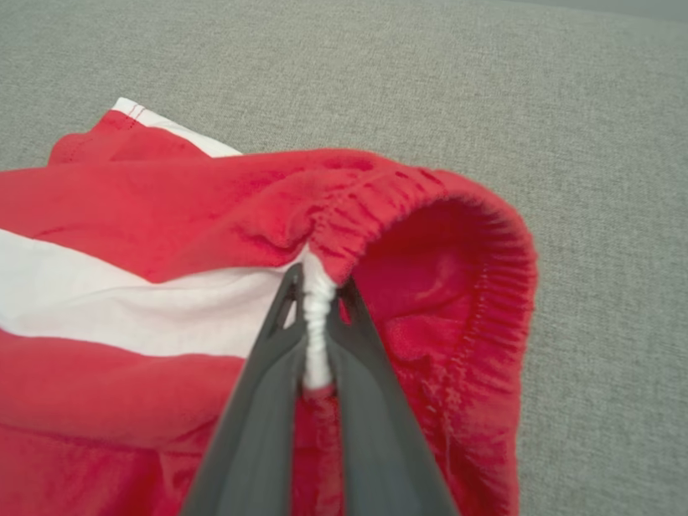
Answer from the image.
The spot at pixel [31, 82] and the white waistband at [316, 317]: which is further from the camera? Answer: The spot at pixel [31, 82].
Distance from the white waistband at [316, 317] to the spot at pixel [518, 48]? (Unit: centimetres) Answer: Approximately 23.7 cm.
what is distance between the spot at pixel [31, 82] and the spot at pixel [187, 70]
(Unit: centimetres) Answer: Approximately 10.3 cm.
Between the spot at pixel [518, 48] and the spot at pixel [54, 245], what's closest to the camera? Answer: The spot at pixel [54, 245].
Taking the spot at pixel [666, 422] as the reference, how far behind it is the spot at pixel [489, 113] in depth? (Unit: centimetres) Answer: Approximately 6.6 cm.
